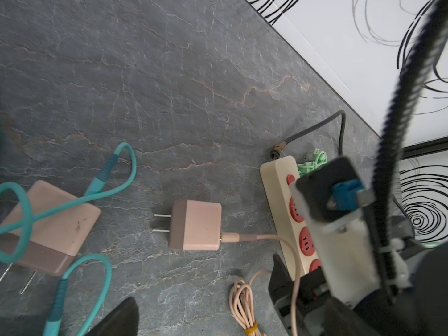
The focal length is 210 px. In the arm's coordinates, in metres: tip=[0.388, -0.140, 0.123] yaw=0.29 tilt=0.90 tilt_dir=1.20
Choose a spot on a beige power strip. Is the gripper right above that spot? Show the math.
Beige power strip: pixel (276, 170)
Going straight down, the gripper lands at: (153, 268)
Error right in the image ~ 0.139 m
Error up in the image ~ 0.102 m
Image right, in the arm's axes = (cos(yaw), sin(yaw)) = (cos(0.29), sin(0.29)) = (0.958, 0.286)
Image up, in the arm's axes = (-sin(yaw), cos(yaw)) = (-0.286, 0.958)
Move = error right * image right + error up * image up = 0.139 * (0.958, 0.286) + 0.102 * (-0.286, 0.958) = (0.104, 0.137) m
New position = tip + move = (0.388, -0.140) + (0.104, 0.137) = (0.492, -0.003) m
Length of the move = sqrt(0.104**2 + 0.137**2) = 0.172 m
Lined up (within 0.02 m)? 0.172 >= 0.02, so no
